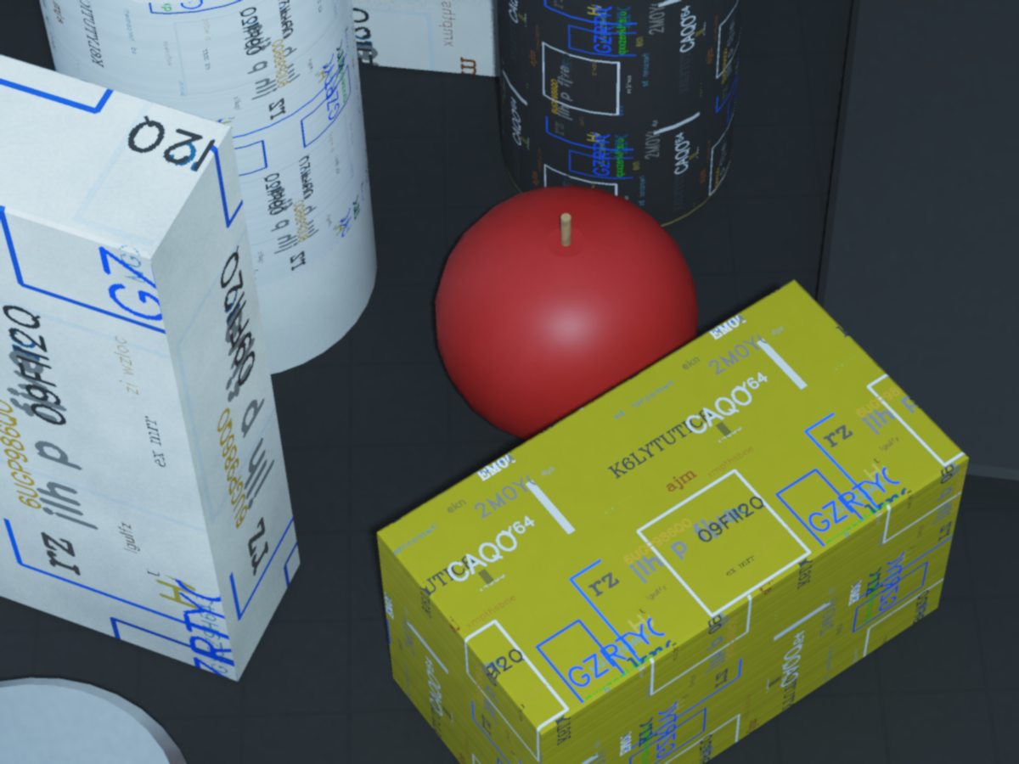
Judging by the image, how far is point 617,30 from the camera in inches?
27.99

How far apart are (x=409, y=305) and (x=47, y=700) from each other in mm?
168

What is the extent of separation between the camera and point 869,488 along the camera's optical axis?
0.650 meters

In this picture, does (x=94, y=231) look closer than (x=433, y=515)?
Yes

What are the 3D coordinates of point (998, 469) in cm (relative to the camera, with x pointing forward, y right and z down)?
(72.3, 12.7, 2.3)

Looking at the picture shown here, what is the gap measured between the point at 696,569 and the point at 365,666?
109 mm

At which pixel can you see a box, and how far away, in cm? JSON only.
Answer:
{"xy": [676, 552], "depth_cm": 64.1}

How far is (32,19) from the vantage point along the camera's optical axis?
83.6 cm

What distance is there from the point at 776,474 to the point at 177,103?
6.60 inches

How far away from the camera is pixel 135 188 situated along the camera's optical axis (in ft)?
1.869

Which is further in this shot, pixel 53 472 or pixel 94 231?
pixel 53 472

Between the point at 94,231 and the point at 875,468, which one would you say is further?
the point at 875,468

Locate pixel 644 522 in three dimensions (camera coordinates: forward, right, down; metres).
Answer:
(0.646, 0.031, 0.033)

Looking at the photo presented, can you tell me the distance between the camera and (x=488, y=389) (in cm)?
70.9

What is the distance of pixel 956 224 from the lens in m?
0.769

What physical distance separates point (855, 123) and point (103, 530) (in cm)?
25.7

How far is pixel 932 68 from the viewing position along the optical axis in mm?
802

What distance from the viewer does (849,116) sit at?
79.2cm
